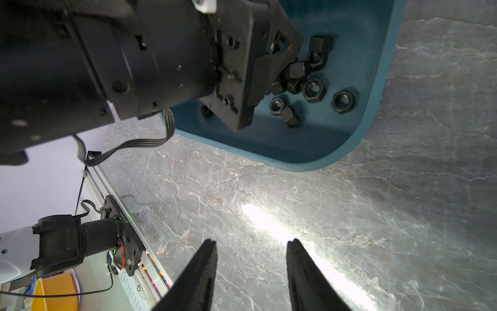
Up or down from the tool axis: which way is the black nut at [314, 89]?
up

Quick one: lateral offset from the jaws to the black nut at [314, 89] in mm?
right by 67 millimetres

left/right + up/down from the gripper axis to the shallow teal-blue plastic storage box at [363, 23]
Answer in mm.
right by 101 millimetres, up by 115 millimetres

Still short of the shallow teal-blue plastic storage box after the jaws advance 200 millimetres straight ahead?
no

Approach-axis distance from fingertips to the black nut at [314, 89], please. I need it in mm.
approximately 128 millimetres

